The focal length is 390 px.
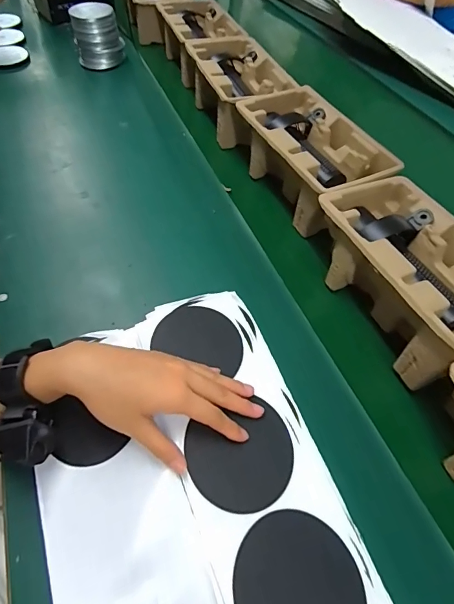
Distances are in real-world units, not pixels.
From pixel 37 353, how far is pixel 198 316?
0.552ft

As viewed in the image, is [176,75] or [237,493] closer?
[237,493]

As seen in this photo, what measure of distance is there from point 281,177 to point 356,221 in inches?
7.43

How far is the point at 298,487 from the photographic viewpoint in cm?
38.1

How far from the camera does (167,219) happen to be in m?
0.576

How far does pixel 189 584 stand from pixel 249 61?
73.5cm

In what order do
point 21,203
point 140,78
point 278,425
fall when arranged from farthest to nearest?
point 140,78, point 21,203, point 278,425

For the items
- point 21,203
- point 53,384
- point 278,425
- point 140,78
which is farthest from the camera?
point 140,78

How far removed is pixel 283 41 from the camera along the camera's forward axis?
1.923 meters

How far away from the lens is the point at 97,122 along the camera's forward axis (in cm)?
66.0

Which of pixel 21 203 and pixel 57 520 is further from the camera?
pixel 21 203

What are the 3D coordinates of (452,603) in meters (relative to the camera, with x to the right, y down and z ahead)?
(0.185, 0.240, 0.411)

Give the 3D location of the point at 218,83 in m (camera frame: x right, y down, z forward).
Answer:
(-0.015, -0.368, 0.593)

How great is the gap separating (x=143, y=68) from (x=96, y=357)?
761 mm

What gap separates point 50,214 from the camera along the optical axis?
1.798ft

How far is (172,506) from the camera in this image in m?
0.367

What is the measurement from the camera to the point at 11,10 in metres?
0.865

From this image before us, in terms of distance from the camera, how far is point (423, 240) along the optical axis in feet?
1.562

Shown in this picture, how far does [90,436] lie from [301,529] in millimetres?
190

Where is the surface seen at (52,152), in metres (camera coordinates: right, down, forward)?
(-0.300, -0.259, 0.610)

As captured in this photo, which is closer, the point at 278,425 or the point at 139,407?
the point at 139,407

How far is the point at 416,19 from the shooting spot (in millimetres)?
970

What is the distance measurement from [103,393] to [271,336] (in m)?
0.274
